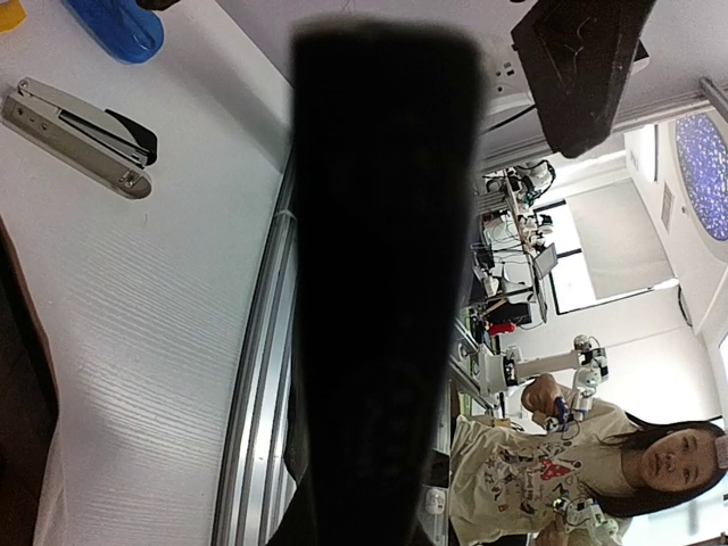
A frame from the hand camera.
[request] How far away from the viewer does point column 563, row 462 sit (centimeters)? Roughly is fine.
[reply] Around 81 centimeters.
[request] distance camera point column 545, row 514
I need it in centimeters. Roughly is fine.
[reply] Around 78 centimeters.
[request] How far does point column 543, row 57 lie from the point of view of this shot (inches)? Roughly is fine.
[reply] Around 4 inches.
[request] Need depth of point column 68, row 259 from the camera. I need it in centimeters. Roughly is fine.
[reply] Around 25 centimeters.
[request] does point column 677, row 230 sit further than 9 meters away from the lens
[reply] No.
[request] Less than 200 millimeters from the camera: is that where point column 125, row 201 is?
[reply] No.
